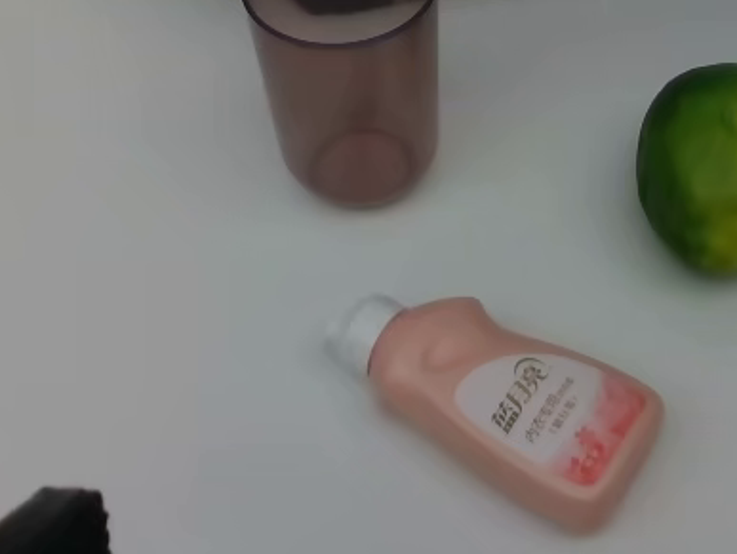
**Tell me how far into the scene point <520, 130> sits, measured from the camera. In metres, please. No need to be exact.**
From where the picture was taken, point <520, 130> is about 0.49 metres away.

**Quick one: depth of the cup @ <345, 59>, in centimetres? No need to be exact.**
The cup @ <345, 59> sits 39 centimetres from the camera.

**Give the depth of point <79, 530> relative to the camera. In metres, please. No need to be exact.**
The estimated depth of point <79, 530> from the camera is 0.12 metres.

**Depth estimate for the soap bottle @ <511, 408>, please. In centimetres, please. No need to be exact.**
The distance between the lens and the soap bottle @ <511, 408> is 38 centimetres.

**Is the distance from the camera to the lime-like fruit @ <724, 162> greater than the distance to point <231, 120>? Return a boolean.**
false

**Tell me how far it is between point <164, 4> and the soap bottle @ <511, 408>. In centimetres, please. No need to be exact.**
The straight-line distance between point <164, 4> and the soap bottle @ <511, 408> is 27 centimetres.

